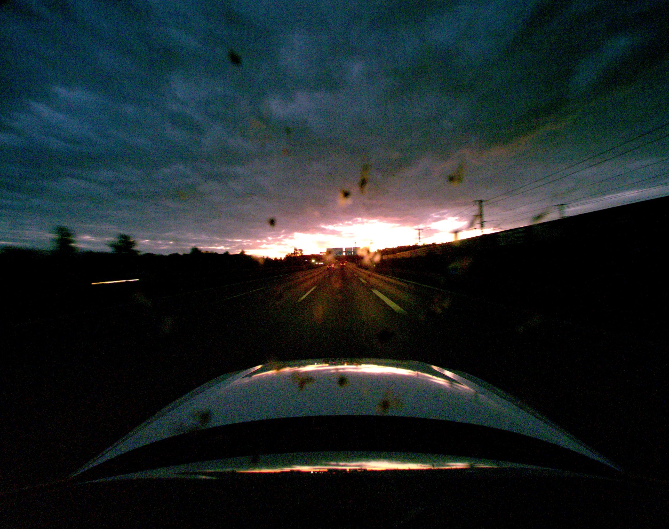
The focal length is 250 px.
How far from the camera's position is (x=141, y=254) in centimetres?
5175

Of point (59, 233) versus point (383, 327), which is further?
point (59, 233)

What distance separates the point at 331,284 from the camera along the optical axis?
18040mm

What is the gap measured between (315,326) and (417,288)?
9.69 m

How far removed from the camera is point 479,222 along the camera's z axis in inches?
2130

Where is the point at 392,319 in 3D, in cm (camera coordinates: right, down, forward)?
(141, 148, 665)

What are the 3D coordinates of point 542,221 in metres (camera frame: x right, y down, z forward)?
(21.36, -4.32, 26.24)

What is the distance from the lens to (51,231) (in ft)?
119

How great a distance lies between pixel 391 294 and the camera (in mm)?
11928

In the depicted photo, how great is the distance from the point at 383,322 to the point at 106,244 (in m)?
55.1

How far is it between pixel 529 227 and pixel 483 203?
2828cm

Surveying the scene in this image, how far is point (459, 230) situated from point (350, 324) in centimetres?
1140

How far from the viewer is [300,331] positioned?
5702mm

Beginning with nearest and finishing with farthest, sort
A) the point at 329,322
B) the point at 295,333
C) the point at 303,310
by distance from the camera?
the point at 295,333 < the point at 329,322 < the point at 303,310

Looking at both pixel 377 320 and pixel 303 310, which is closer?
pixel 377 320

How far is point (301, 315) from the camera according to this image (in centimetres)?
731

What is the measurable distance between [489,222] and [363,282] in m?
48.0

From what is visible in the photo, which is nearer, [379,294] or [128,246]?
[379,294]

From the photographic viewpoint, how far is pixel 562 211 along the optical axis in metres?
61.6

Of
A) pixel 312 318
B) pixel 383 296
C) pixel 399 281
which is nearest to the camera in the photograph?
pixel 312 318

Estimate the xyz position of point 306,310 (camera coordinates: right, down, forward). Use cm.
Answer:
(-108, 153, 816)

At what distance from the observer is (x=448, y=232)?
53.8ft

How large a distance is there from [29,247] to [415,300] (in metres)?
48.5
